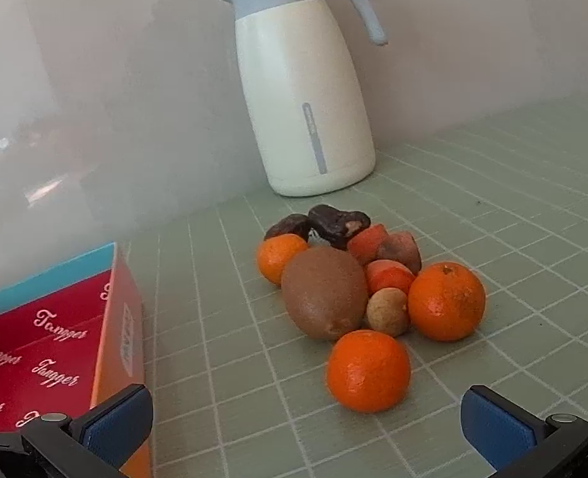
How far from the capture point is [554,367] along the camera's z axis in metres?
0.193

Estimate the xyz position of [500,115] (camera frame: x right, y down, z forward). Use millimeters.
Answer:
(304, -188, 637)

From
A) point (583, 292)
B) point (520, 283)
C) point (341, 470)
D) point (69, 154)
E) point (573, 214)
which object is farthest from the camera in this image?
point (69, 154)

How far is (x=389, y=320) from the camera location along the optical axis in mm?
245

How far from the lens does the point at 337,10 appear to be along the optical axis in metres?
0.557

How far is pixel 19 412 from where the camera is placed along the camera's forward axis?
0.273 meters

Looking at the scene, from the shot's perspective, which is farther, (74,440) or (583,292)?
(583,292)

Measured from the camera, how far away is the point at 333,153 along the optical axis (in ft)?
1.597

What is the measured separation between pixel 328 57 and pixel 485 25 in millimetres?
310

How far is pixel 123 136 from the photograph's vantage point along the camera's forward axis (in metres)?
0.559

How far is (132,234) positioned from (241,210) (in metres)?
0.168

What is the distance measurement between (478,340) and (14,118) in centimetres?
57.9

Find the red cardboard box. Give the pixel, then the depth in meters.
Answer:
(13, 364), 0.338 meters

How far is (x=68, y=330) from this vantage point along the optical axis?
0.370 meters

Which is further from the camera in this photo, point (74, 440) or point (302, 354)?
point (302, 354)

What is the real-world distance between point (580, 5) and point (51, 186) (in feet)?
2.840

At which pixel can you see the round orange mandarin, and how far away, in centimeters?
(367,370), 19.6 centimeters

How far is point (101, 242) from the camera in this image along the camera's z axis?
1.938 ft

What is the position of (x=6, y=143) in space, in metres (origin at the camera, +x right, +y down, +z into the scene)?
(-0.373, -0.130, 0.524)
